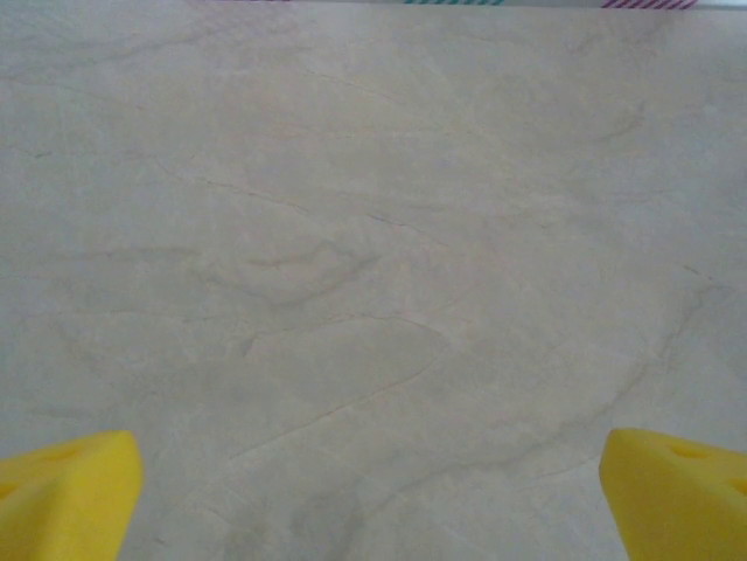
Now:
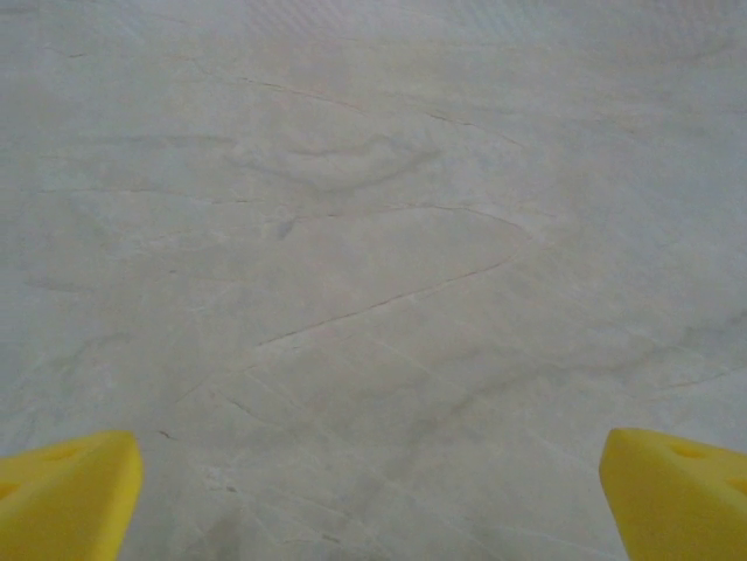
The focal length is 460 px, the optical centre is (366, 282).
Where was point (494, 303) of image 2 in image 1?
[415, 409]
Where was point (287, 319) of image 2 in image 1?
[251, 434]
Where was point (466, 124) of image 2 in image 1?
[401, 225]
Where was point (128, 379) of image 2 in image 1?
hidden
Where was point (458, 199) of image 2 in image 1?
[391, 307]
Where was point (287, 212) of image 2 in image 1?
[247, 328]
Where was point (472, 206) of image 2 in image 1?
[402, 314]
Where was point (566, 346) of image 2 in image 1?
[468, 445]
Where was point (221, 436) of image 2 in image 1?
[204, 540]
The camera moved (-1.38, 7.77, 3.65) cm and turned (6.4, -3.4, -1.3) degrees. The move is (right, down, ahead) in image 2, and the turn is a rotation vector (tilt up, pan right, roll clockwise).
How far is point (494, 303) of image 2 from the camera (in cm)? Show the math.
In image 1: (415, 409)
Lens distortion: small
With the camera's turn undone = (415, 409) rotated by (-6.4, 3.4, 1.3) degrees = (442, 469)
Disparity in y = 469 − 303 = 166 px
Pixels from centre = 469 − 282 = 187 px
Depth = (focal length × move down − pixels from centre × move ahead) / disparity = (460 × 7.77 − 187 × 3.65) / 166 = (3574.2 − 682.55) / 166 = 2891.65 / 166 = 17.4 cm
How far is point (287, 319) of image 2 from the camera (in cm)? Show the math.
In image 1: (251, 434)
Lens distortion: small
With the camera's turn undone = (251, 434) rotated by (-6.4, 3.4, 1.3) degrees = (271, 488)
Disparity in y = 488 − 319 = 169 px
Pixels from centre = 488 − 282 = 206 px
Depth = (focal length × move down − pixels from centre × move ahead) / disparity = (460 × 7.77 − 206 × 3.65) / 169 = (3574.2 − 751.9) / 169 = 2822.3 / 169 = 16.7 cm
